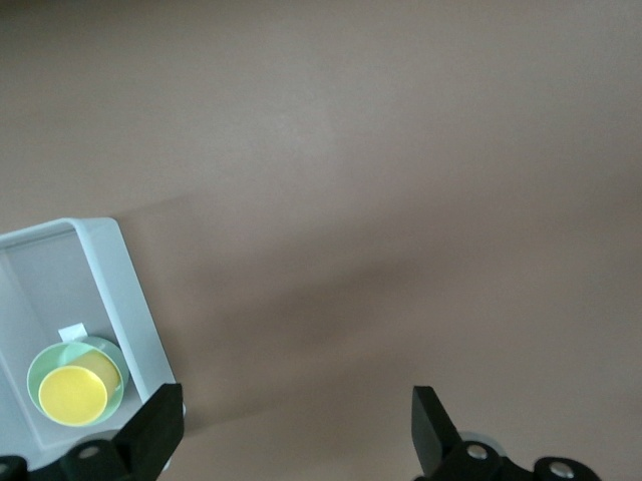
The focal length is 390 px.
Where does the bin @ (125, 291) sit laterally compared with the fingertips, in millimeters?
left: 233 millimeters

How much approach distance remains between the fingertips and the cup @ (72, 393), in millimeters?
286 millimeters

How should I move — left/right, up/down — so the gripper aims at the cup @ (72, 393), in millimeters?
left: 292 millimeters and down: 142 millimeters

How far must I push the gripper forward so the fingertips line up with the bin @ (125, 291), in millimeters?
308 millimeters

